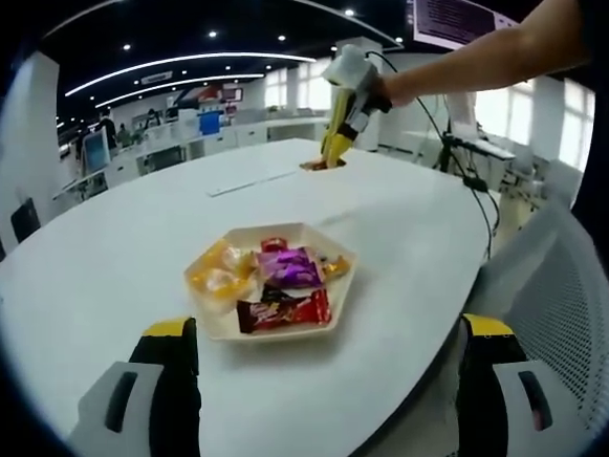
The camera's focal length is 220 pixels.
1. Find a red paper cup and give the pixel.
No red paper cup in this image
2. Depth estimate for the purple pack, please. Roughly is fine.
About 0.27 m
3. Tell me if the red pack at pixel column 287, row 312 is farther away than the spot at pixel column 161, row 222. Yes or no?
No
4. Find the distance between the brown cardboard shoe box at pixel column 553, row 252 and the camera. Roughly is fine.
Brown cardboard shoe box not found
